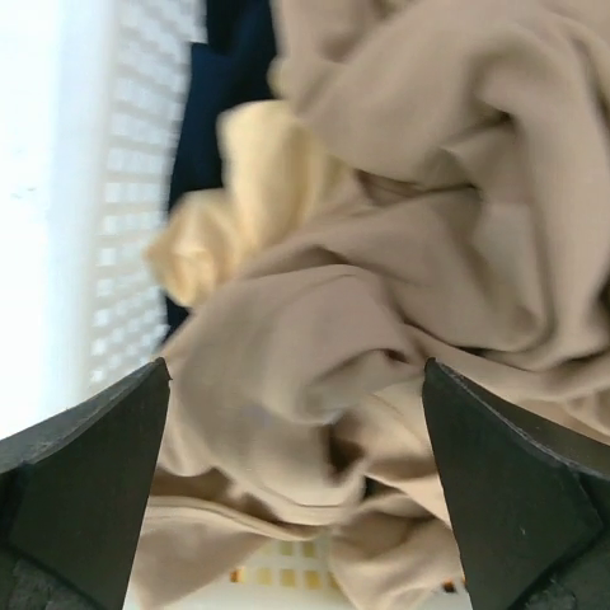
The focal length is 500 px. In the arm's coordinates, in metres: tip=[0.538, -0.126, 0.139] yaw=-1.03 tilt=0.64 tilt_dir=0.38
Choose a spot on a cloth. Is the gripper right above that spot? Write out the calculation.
Cloth: pixel (515, 238)
Going straight down, the gripper lands at: (293, 375)
Error right in the image ~ 0.060 m
Error up in the image ~ 0.041 m
Image right, in the arm's axes = (cos(yaw), sin(yaw)) = (cos(-1.03), sin(-1.03)) = (0.515, -0.857)
Image up, in the arm's axes = (-sin(yaw), cos(yaw)) = (0.857, 0.515)
Move = error right * image right + error up * image up = 0.060 * (0.515, -0.857) + 0.041 * (0.857, 0.515) = (0.066, -0.030) m
New position = tip + move = (0.538, -0.126) + (0.066, -0.030) = (0.604, -0.156) m
Distance to move = sqrt(0.066**2 + (-0.030)**2) = 0.072 m
Lined up (within 0.02 m)? 0.072 >= 0.02, so no
